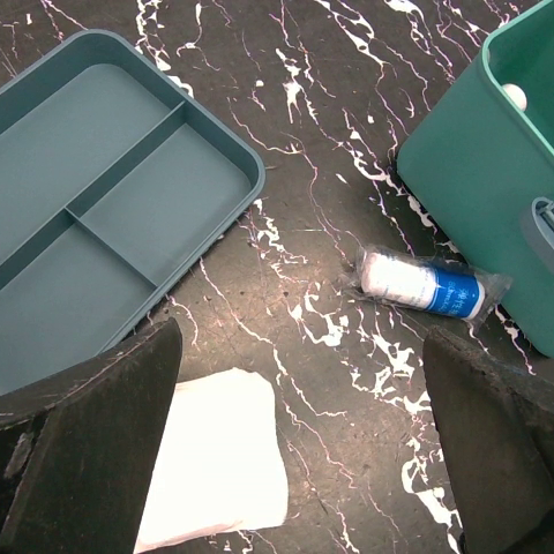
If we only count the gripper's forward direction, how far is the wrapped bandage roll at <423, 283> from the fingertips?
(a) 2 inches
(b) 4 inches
(b)
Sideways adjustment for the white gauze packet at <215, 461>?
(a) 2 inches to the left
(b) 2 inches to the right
(a)
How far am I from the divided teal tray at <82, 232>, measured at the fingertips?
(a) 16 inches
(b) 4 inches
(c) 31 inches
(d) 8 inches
(d)
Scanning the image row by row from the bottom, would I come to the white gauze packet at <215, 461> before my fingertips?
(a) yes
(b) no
(a)
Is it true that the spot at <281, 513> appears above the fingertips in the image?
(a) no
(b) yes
(a)
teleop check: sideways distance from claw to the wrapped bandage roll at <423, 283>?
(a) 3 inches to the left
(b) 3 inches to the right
(b)
